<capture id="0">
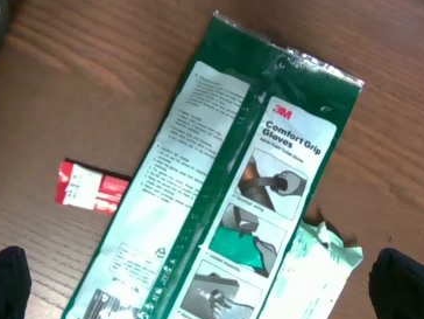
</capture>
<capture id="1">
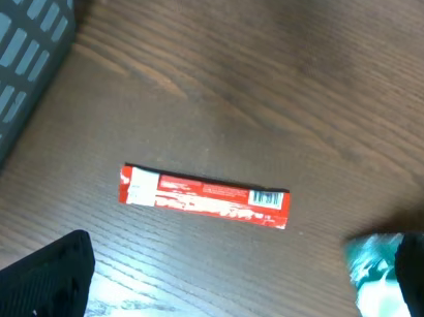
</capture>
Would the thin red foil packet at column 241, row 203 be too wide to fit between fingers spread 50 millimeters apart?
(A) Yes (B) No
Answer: B
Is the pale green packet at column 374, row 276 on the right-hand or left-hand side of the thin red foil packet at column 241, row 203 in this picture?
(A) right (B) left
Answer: A
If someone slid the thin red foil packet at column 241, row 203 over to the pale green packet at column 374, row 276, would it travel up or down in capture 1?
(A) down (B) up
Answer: A
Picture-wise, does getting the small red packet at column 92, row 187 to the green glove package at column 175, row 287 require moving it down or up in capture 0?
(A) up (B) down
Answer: B
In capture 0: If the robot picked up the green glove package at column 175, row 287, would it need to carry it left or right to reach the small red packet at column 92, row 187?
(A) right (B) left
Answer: B
